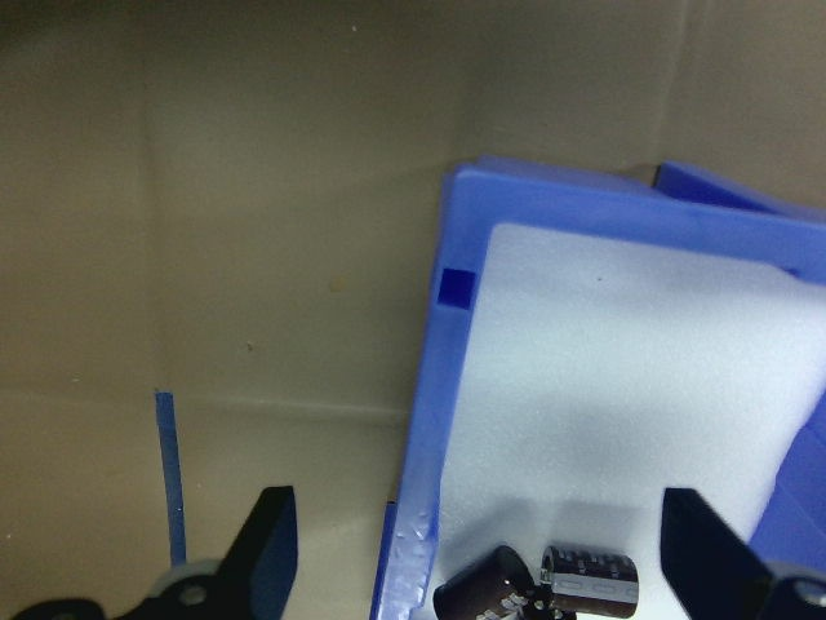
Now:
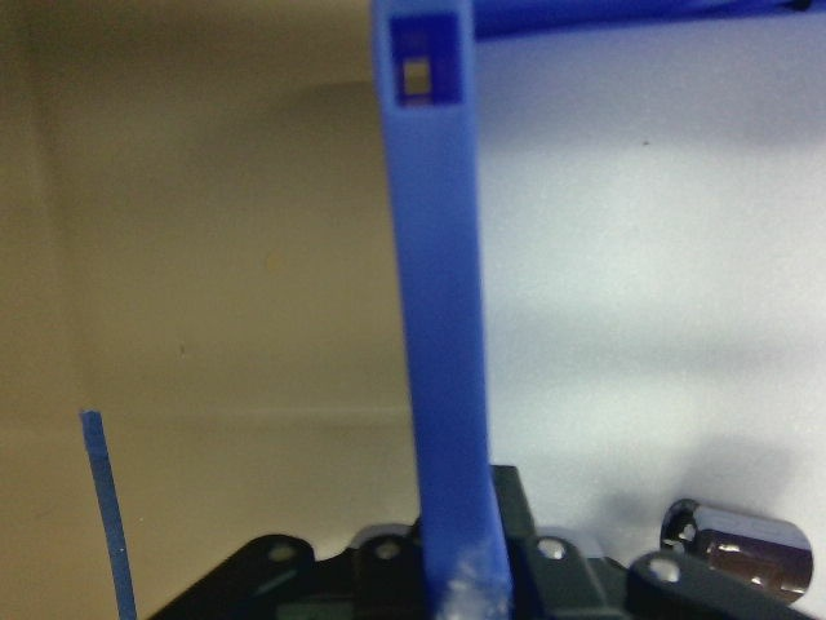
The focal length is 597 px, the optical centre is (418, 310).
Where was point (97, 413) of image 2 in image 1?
[170, 395]
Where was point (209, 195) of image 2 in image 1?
[287, 221]
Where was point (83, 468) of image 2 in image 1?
[152, 438]
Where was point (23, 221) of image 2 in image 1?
[121, 227]
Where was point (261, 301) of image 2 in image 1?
[322, 314]
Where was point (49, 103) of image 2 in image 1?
[154, 130]
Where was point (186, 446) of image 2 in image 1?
[244, 429]
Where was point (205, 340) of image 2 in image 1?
[270, 342]
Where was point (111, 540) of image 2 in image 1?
[171, 500]
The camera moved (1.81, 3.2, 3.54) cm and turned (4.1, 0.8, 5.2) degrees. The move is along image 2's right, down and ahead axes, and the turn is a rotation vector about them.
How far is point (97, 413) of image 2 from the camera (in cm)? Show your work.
Match in image 1: (170, 395)
Lens distortion: small
With the camera's turn undone = (170, 395) rotated by (-4.1, -0.8, -5.2) degrees = (167, 463)
Parallax in x = 167 − 97 = 70 px
Pixels from centre = 167 − 418 = -251 px
Depth = (focal length × move right − pixels from centre × move ahead) ÷ parallax = (597 × 1.81 − (-251) × 3.54) ÷ 70 = (1080.57 − (-888.54)) ÷ 70 = 1969.11 ÷ 70 = 28.1 cm
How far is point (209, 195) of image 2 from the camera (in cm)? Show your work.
Match in image 1: (287, 221)
Lens distortion: small
With the camera's turn undone = (287, 221) rotated by (-4.1, -0.8, -5.2) degrees = (274, 277)
Parallax in y = 277 − 195 = 82 px
Pixels from centre = 277 − 310 = -33 px
Depth = (focal length × move down − pixels from centre × move ahead) ÷ parallax = (597 × 3.2 − (-33) × 3.54) ÷ 82 = (1910.4 − (-116.82)) ÷ 82 = 2027.22 ÷ 82 = 24.7 cm
